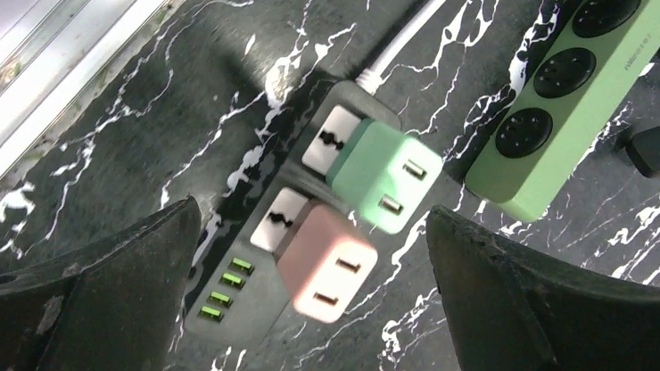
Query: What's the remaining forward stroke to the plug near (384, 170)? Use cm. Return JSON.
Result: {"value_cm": 1.7}
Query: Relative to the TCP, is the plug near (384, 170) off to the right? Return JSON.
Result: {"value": true}
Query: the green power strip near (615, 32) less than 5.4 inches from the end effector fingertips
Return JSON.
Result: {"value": false}
